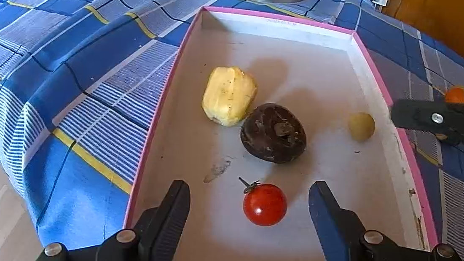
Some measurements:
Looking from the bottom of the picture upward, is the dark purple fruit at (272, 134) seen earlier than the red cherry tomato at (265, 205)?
no

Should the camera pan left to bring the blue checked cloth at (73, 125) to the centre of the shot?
yes

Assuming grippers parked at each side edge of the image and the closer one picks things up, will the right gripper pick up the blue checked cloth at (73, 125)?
no

